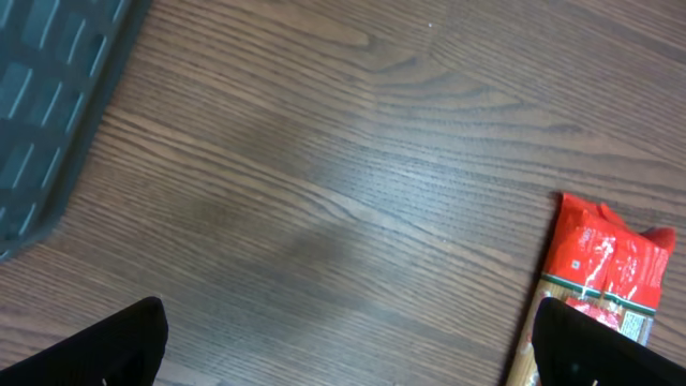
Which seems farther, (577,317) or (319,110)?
(319,110)

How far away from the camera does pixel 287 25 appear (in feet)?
0.866

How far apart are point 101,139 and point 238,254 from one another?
0.131 metres

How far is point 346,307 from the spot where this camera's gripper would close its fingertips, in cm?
17.7

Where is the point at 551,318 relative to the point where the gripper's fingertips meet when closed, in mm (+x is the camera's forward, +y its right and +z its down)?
(-12, 51, -4)

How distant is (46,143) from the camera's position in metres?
0.197

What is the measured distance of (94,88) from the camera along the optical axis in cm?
22.3

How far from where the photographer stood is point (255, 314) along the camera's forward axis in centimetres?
26.0

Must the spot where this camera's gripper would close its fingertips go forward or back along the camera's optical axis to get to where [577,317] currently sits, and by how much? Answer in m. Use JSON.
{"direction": "back", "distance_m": 0.017}

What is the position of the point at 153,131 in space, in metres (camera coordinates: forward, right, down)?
(0.256, -0.141, -0.047)

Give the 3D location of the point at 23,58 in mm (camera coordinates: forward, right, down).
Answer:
(156, -145, -61)

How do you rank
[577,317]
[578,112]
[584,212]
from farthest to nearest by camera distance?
[578,112]
[584,212]
[577,317]

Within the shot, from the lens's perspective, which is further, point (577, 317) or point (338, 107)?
point (338, 107)

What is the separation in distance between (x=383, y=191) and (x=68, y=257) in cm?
23.7

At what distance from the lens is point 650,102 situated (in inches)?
11.15

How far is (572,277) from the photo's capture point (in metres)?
0.251

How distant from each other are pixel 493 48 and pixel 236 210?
0.237 metres

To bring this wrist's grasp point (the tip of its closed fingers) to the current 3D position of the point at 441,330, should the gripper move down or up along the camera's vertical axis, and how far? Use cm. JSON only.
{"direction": "down", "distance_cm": 7.2}

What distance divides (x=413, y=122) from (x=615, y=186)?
17.5cm

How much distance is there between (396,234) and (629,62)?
239 mm

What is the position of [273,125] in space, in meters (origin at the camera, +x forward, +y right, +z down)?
(0.263, -0.053, -0.051)

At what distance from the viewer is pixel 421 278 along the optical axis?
0.269 metres

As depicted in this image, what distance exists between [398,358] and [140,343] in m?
0.226

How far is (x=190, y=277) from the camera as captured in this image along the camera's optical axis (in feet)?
0.844

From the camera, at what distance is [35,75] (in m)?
0.167

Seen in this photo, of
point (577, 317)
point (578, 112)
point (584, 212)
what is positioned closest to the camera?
point (577, 317)
